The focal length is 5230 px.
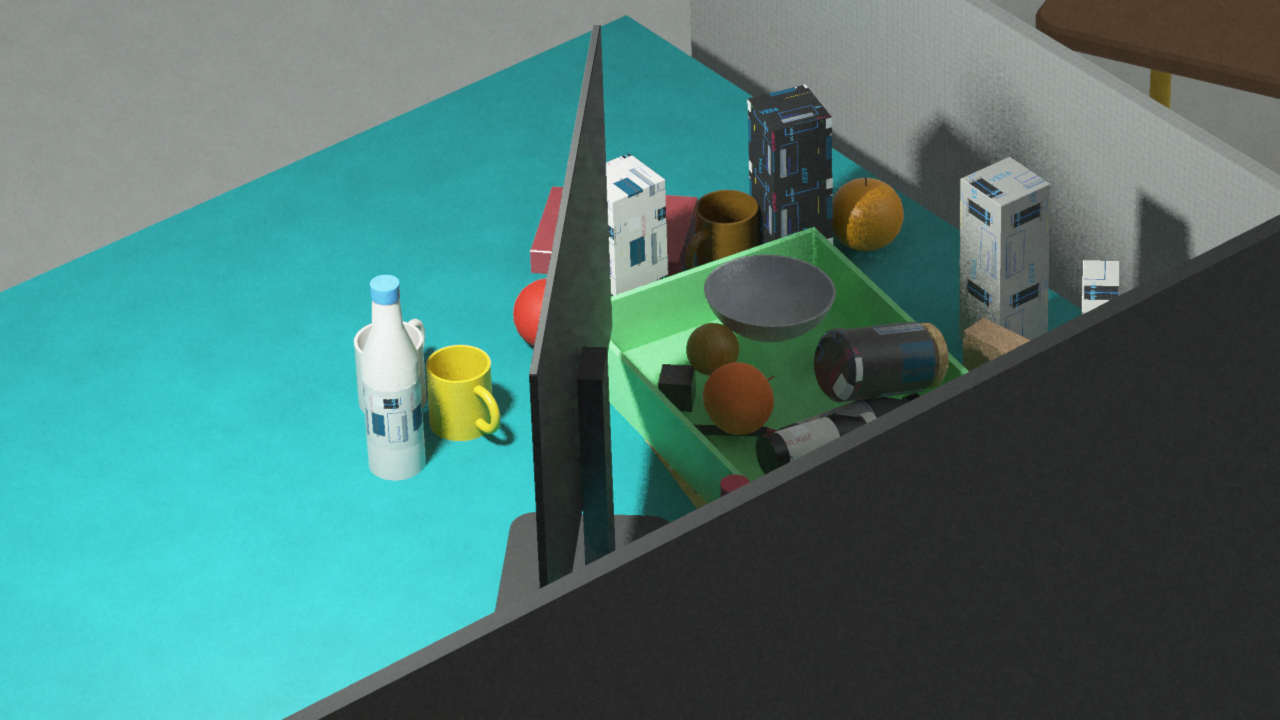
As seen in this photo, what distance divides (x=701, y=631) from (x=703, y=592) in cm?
4.3

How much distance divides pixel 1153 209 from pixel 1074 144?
130 millimetres

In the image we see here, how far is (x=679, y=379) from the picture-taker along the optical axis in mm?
5543

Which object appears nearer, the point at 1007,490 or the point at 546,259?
the point at 1007,490

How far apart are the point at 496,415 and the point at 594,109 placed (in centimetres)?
40.3

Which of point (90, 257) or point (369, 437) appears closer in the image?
point (369, 437)

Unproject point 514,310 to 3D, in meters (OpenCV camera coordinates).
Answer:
(-0.135, -0.053, 5.641)

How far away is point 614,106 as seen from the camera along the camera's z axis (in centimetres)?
605.0

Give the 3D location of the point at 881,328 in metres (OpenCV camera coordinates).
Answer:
(0.251, -0.033, 5.445)

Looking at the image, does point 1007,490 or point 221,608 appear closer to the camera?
point 1007,490

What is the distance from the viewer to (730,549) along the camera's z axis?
4642 millimetres

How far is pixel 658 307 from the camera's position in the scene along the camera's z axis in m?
5.64

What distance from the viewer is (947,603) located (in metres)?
4.88

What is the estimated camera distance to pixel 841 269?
5659 millimetres

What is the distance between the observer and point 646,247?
5620mm

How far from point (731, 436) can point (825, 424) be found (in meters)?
0.17

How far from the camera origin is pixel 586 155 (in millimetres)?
5180
